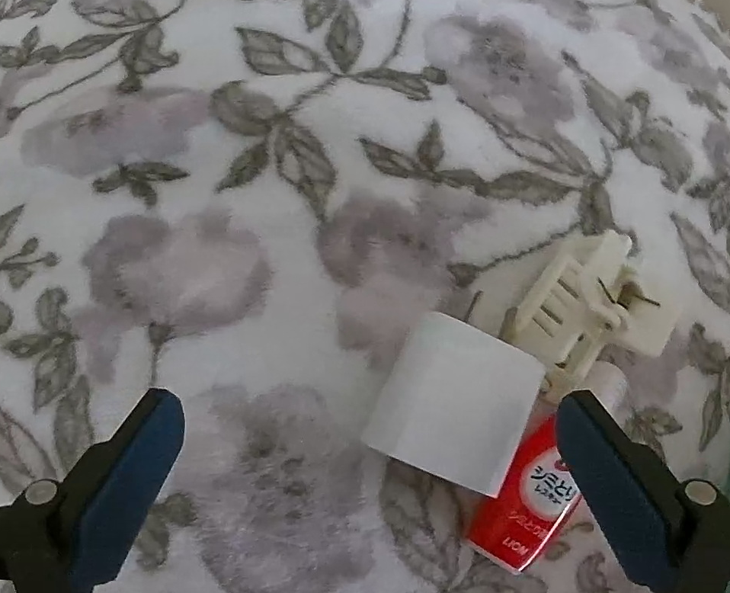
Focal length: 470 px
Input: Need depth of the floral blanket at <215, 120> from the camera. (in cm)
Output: roughly 16 cm
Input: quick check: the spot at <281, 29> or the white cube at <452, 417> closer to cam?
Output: the white cube at <452, 417>
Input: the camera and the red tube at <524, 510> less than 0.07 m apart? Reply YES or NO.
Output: NO
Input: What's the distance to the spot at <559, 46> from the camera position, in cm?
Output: roughly 19 cm
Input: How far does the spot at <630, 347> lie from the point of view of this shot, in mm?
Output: roughly 115 mm
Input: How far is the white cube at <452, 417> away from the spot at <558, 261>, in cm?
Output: roughly 7 cm
